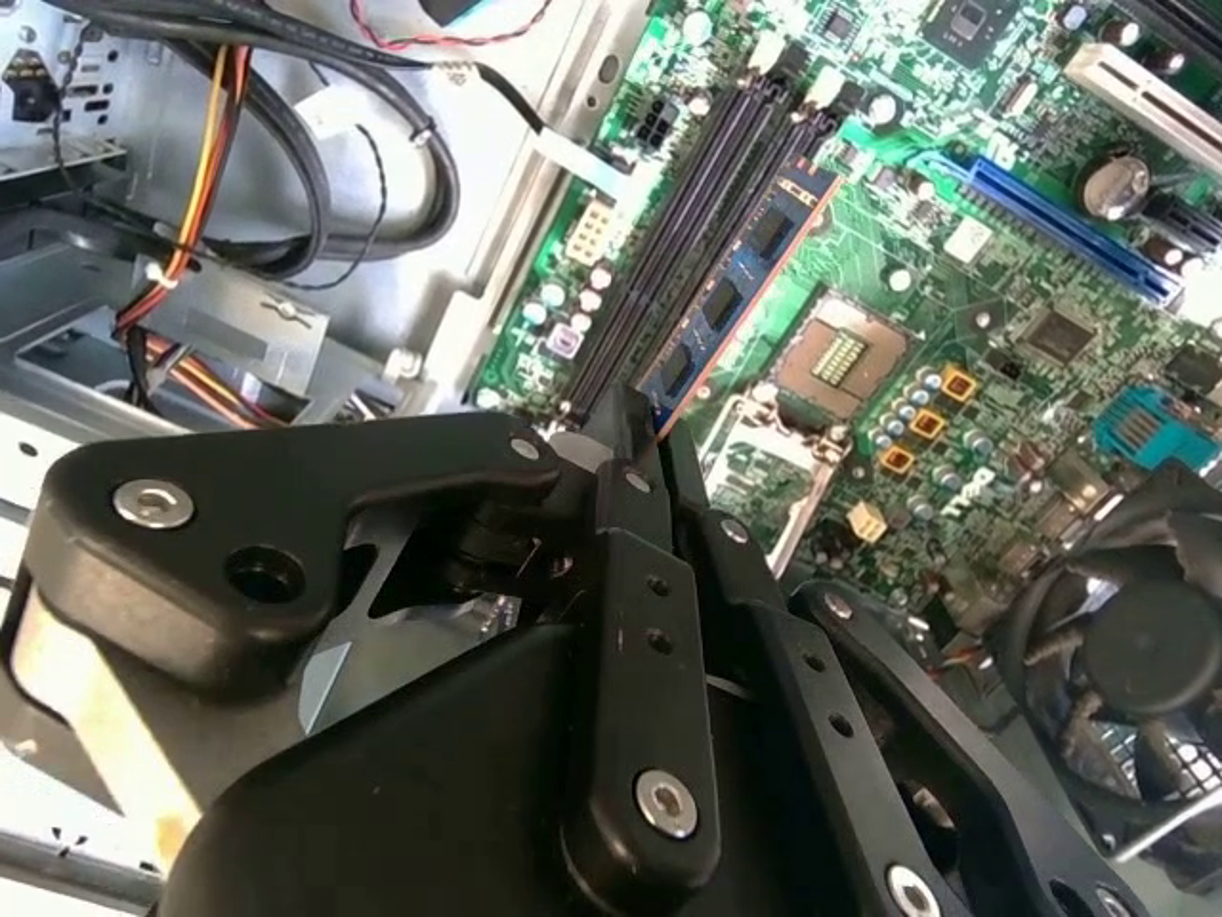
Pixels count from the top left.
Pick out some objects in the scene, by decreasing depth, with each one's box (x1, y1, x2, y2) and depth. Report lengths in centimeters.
1. green computer motherboard: [472, 0, 1222, 632], 27.6 cm
2. black cooling fan: [999, 464, 1222, 892], 23.8 cm

